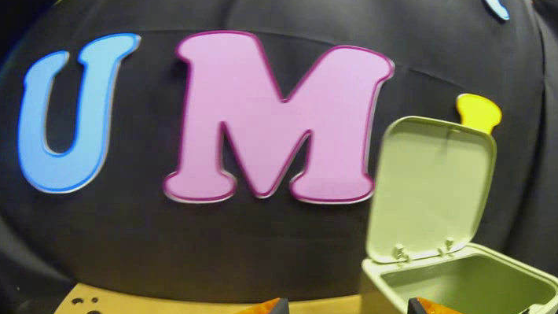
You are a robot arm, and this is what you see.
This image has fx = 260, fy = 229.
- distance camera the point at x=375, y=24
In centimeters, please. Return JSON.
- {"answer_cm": 38.3}
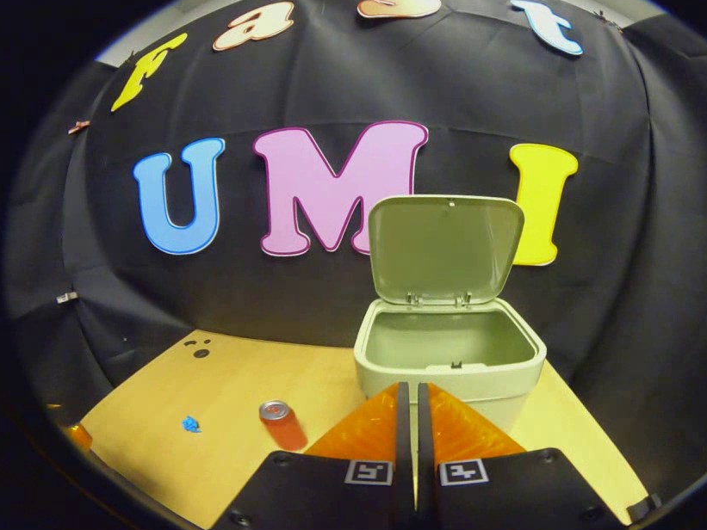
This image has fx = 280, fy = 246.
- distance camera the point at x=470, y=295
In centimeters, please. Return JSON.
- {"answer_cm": 35.7}
